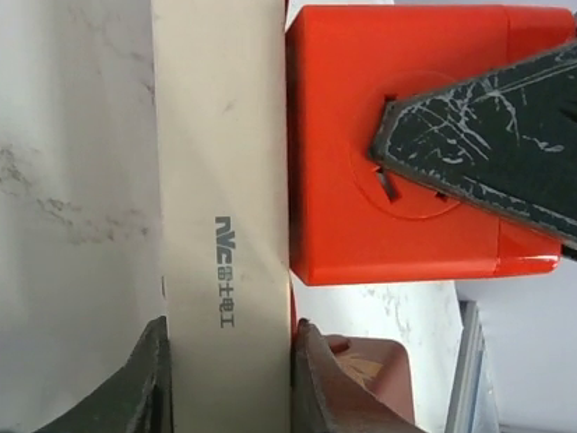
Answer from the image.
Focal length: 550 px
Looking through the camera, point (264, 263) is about 11.4 centimeters away.
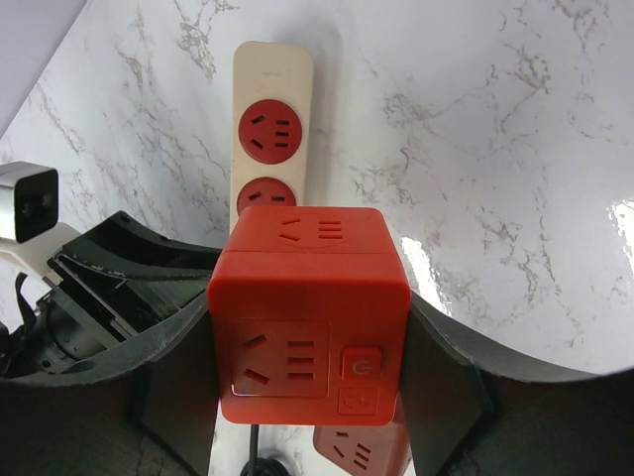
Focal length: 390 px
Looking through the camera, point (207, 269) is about 27.7 centimeters away.
